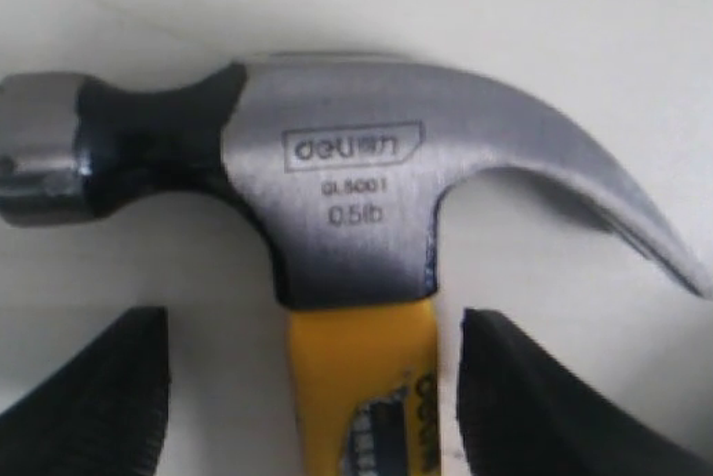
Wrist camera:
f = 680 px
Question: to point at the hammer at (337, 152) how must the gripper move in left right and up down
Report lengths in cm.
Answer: right: 0.2 centimetres, up: 4.2 centimetres

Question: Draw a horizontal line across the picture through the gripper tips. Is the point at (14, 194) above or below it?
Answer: above

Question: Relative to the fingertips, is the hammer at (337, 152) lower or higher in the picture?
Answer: higher

